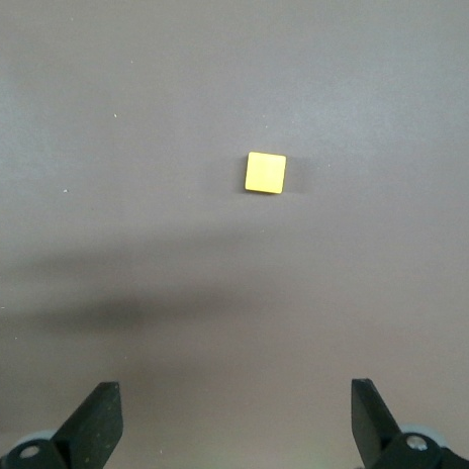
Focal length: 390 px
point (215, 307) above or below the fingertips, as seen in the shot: above
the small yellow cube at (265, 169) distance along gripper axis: 391 mm
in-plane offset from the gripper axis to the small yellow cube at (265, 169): right by 19 mm, then up by 118 mm
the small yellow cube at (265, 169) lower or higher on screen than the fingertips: higher
